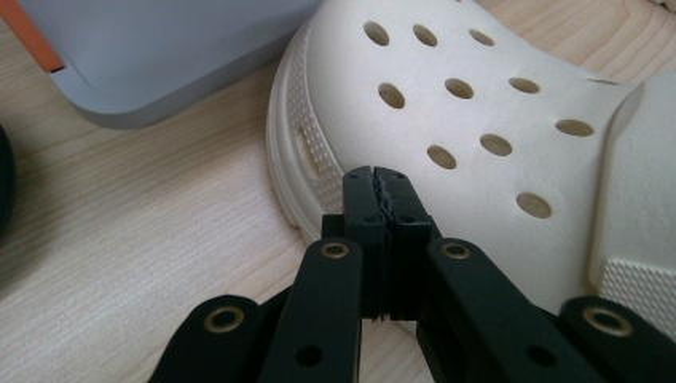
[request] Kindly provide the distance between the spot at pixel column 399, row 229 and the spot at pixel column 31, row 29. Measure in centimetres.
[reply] 15 cm
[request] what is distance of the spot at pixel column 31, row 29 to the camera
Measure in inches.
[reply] 5 in
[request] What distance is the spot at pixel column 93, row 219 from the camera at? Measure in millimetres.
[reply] 133 mm
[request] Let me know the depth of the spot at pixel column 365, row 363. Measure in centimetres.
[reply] 14 cm
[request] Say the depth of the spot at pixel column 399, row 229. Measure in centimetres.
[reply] 8 cm
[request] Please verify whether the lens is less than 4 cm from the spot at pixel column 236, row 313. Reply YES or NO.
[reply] NO
